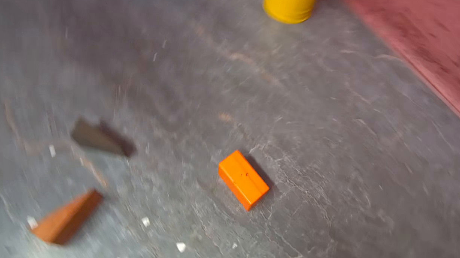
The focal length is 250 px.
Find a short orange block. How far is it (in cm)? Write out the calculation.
Pixel: (245, 183)
Opposite edges: (225, 158), (258, 199)
Apparent size = sqrt((258 - 225)^2 + (199 - 158)^2) = 53 px
Actual size: about 6.0 cm
Distance from the camera = focal length * actual size / apparent size = 250 * 6.0 / 53 = 28.3 cm
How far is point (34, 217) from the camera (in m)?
0.278
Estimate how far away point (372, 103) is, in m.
0.402
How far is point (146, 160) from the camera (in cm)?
32.0
